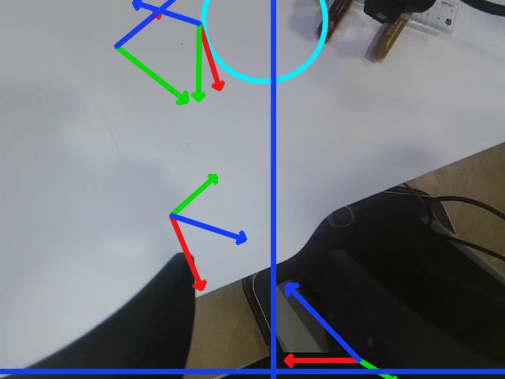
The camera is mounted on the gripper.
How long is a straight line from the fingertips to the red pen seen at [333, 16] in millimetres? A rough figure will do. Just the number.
298

